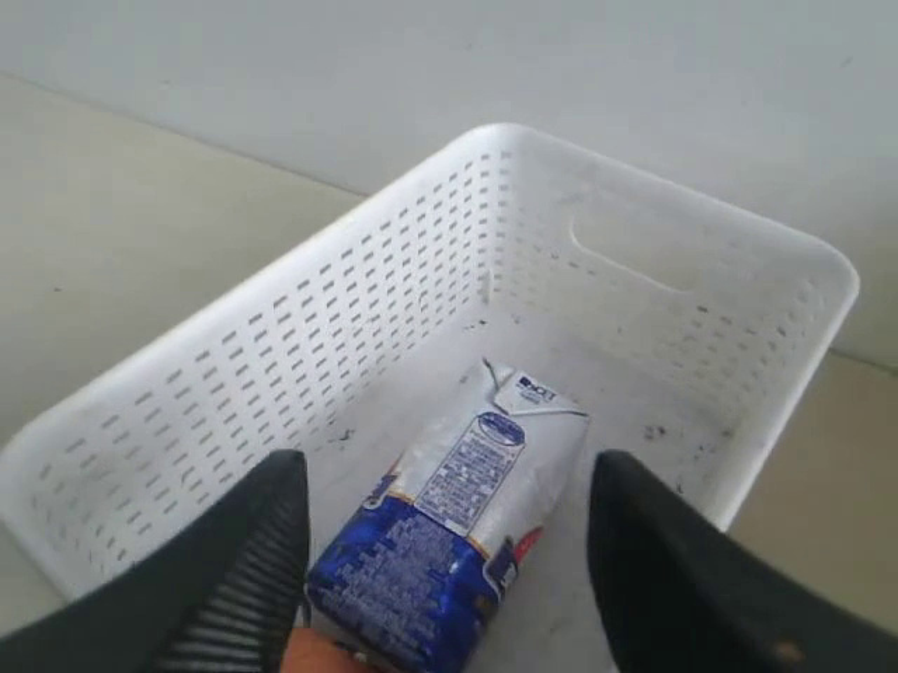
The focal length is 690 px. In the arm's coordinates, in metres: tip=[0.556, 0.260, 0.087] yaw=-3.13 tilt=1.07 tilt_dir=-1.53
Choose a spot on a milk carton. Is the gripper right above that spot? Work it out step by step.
Milk carton: pixel (449, 527)
Where the gripper would land: (460, 637)
Error right in the image ≈ -0.003 m
Error up in the image ≈ 0.027 m
Image right, in the arm's axes = (cos(yaw), sin(yaw)) = (cos(-3.13), sin(-3.13)) = (-1.000, -0.012)
Image up, in the arm's axes = (-sin(yaw), cos(yaw)) = (0.012, -1.000)
Move = error right × image right + error up × image up = -0.003 × (-1.000, -0.012) + 0.027 × (0.012, -1.000) = (0.003, -0.027) m
Target = tip + move = (0.556, 0.260) + (0.003, -0.027) = (0.559, 0.233) m
Length of the move = √(0.003² + (-0.027)²) = 0.027 m
Lined up (within 0.02 m)? 0.027 ≥ 0.02, so no
